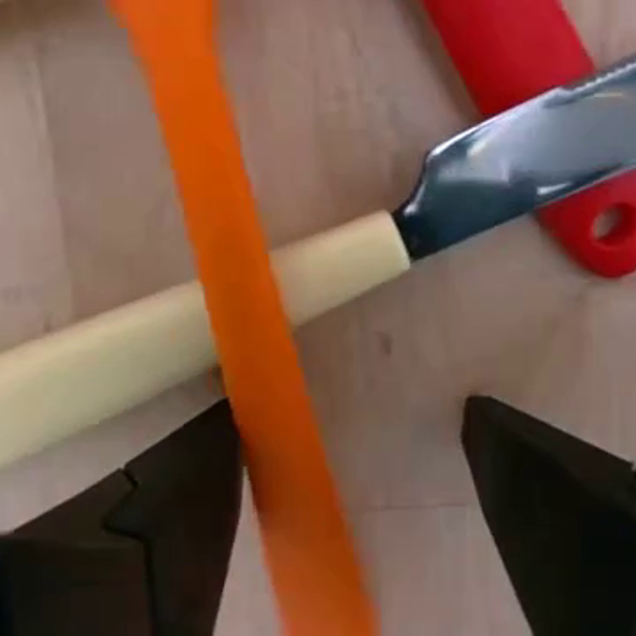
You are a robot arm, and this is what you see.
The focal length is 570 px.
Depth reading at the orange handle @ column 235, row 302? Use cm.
about 8.6 centimeters
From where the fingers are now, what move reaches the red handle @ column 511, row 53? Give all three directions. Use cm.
right by 2.1 centimeters, up by 6.3 centimeters, back by 0.3 centimeters
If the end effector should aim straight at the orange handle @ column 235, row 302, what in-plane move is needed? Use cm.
left by 2.0 centimeters, up by 2.8 centimeters
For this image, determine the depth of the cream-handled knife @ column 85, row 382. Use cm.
about 9.2 centimeters
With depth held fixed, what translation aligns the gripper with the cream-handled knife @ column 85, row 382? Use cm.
left by 4.5 centimeters, up by 1.4 centimeters
